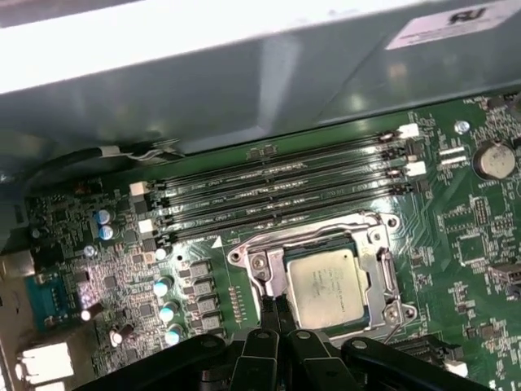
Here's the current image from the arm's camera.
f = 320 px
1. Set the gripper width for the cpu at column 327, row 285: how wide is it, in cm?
4.4cm
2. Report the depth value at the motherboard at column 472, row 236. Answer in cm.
19.5cm
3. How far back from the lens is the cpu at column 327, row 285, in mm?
186mm
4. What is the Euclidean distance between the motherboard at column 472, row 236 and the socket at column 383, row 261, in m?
0.060m
